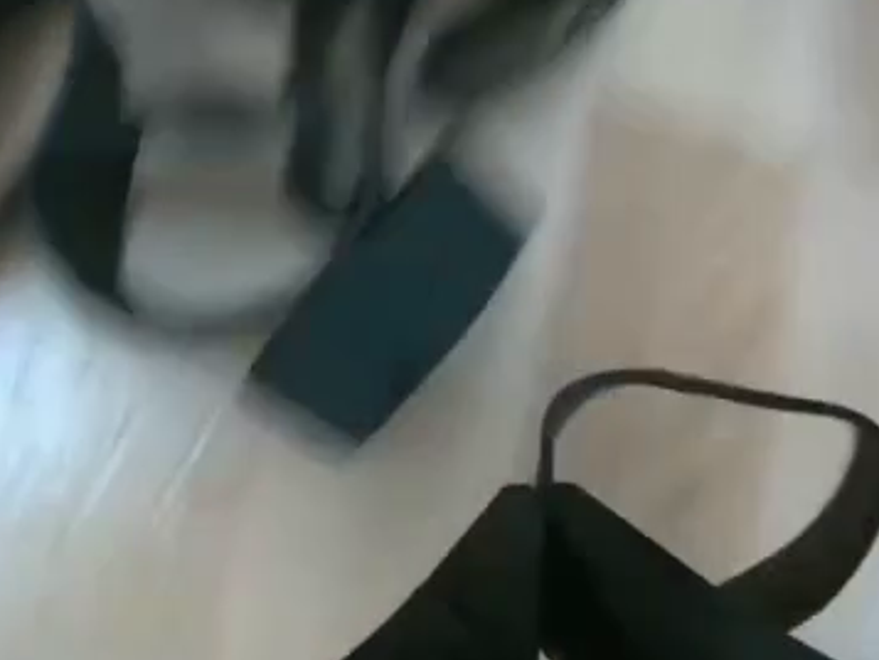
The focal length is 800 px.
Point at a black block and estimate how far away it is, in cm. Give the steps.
Pixel: (395, 296)
Endpoints: (302, 410), (475, 193)
Size in pixels = sqrt((475 - 302)**2 + (410 - 193)**2) = 278 px
True size ~ 4.4 cm
Depth = focal length * true size / size in pixels = 800 * 4.4 / 278 = 12.7 cm
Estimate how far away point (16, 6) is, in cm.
12.8
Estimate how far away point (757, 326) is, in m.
0.159
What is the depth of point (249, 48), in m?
0.139
